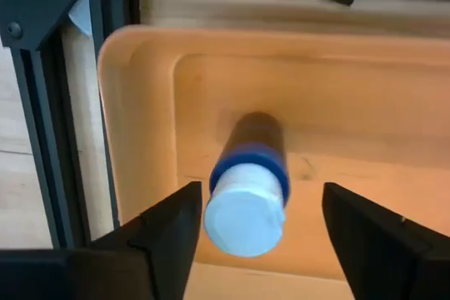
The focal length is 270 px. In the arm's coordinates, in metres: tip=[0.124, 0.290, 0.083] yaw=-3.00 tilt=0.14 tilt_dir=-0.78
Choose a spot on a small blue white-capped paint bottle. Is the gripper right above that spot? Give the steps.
Small blue white-capped paint bottle: pixel (249, 180)
Going straight down, the gripper lands at: (262, 199)
Error right in the image ≈ -0.005 m
Error up in the image ≈ 0.014 m
Image right, in the arm's axes = (cos(yaw), sin(yaw)) = (cos(-3.00), sin(-3.00)) = (-0.990, -0.141)
Image up, in the arm's axes = (-sin(yaw), cos(yaw)) = (0.141, -0.990)
Move = error right · image right + error up · image up = -0.005 · (-0.990, -0.141) + 0.014 · (0.141, -0.990) = (0.007, -0.013) m
Goal = tip + move = (0.124, 0.290) + (0.007, -0.013) = (0.131, 0.277) m
Distance to move = √(0.007² + (-0.013)²) = 0.015 m
Lined up (within 0.02 m)? 0.015 < 0.02, so yes
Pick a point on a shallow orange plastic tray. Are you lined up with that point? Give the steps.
Shallow orange plastic tray: pixel (384, 102)
Going straight down, the gripper lands at: (262, 199)
Error right in the image ≈ 0.073 m
Error up in the image ≈ 0.035 m
Image right, in the arm's axes = (cos(yaw), sin(yaw)) = (cos(-3.00), sin(-3.00)) = (-0.990, -0.141)
Image up, in the arm's axes = (-sin(yaw), cos(yaw)) = (0.141, -0.990)
Move = error right · image right + error up · image up = 0.073 · (-0.990, -0.141) + 0.035 · (0.141, -0.990) = (-0.067, -0.045) m
Goal = tip + move = (0.124, 0.290) + (-0.067, -0.045) = (0.057, 0.245) m
Distance to move = √((-0.067)² + (-0.045)²) = 0.081 m
Lined up (within 0.02 m)? 0.081 ≥ 0.02, so no
